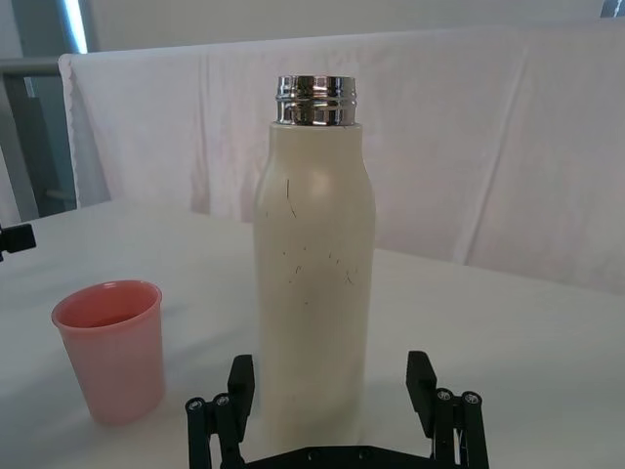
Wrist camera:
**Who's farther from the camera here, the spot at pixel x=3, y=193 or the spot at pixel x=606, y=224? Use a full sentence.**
Of the spot at pixel x=3, y=193 and the spot at pixel x=606, y=224, the more remote from the camera is the spot at pixel x=3, y=193.

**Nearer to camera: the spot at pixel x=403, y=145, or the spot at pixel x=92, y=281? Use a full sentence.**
The nearer to the camera, of the spot at pixel x=403, y=145 and the spot at pixel x=92, y=281, is the spot at pixel x=92, y=281.

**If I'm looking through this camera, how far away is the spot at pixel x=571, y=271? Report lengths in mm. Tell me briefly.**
The depth of the spot at pixel x=571, y=271 is 516 millimetres.

